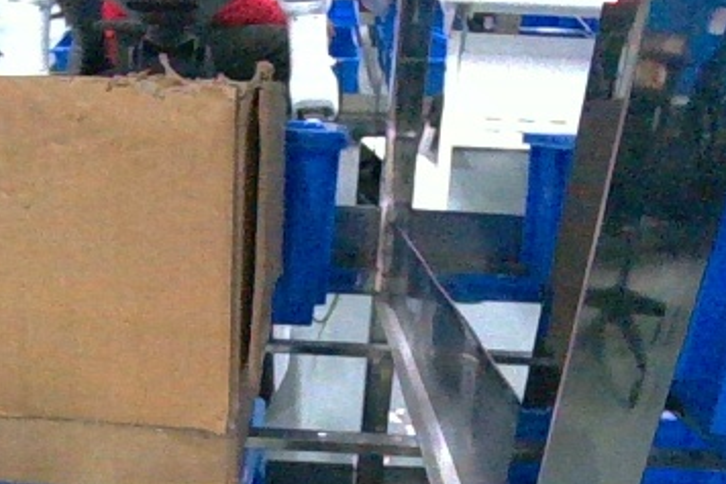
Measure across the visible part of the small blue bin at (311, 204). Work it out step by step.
Actual size: about 18.3 cm
Endpoints: (302, 323), (318, 121)
Apparent size = sqrt((318 - 302)^2 + (323 - 121)^2) = 203 px
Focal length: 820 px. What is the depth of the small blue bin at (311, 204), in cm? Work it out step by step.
Distance from the camera = focal length * actual size / apparent size = 820 * 18.3 / 203 = 73.9 cm
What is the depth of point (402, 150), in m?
0.974
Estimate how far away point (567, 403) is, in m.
0.277
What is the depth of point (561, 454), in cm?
28.7
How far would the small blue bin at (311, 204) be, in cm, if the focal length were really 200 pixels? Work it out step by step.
Distance from the camera = focal length * actual size / apparent size = 200 * 18.3 / 203 = 18.0 cm
